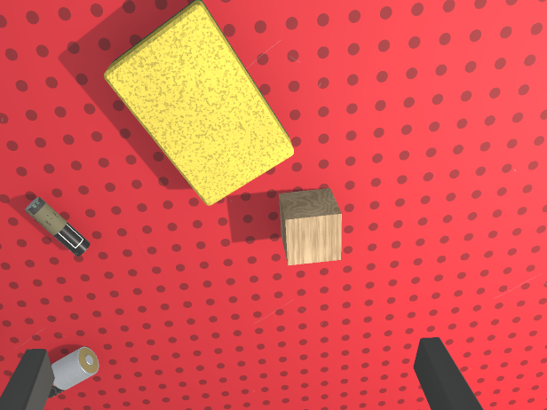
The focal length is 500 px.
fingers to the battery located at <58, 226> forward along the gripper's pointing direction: 0.210 m
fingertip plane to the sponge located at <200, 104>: 0.198 m
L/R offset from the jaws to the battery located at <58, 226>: left 0.123 m
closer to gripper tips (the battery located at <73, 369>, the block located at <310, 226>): the block
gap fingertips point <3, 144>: 0.271 m
